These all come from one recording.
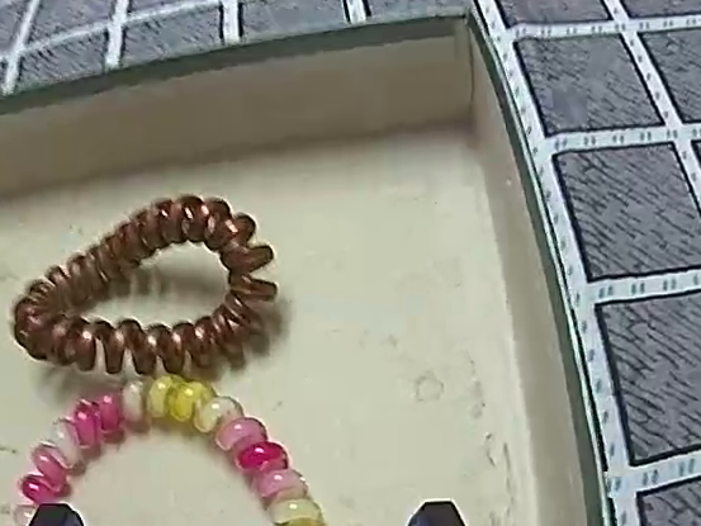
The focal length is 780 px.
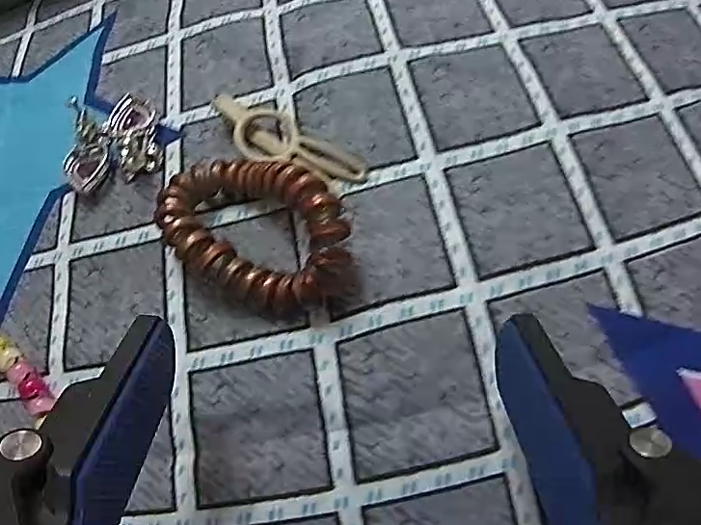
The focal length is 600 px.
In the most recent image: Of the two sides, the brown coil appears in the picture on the left.
